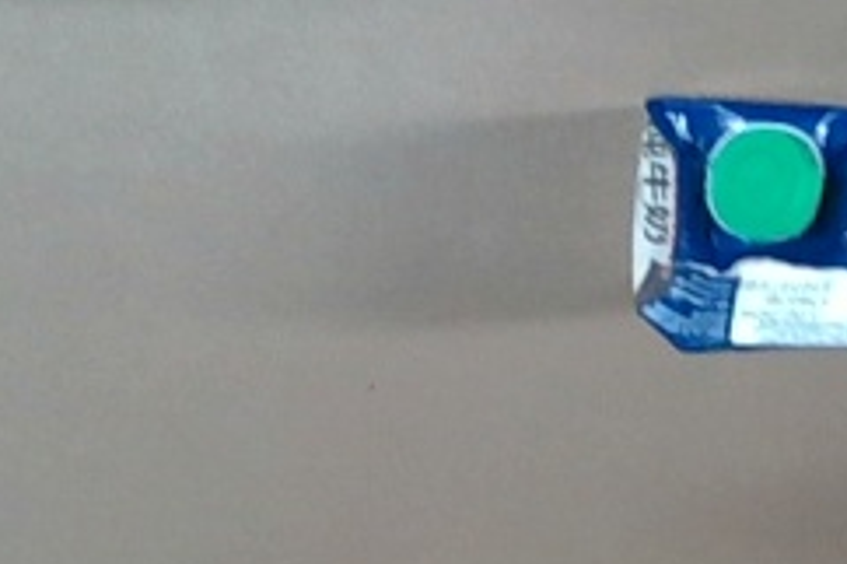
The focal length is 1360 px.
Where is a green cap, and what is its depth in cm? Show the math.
Position in the image: (768, 166)
Endpoints: (766, 124), (766, 243)
Size in the image = 243 − 124 = 119 px
Real size ≈ 3.4 cm
Distance from the camera = focal length × real size / size in the image = 1360 × 3.4 / 119 = 38.9 cm
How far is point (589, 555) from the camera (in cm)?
61.2
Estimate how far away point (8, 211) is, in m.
0.582
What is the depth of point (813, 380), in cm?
59.0
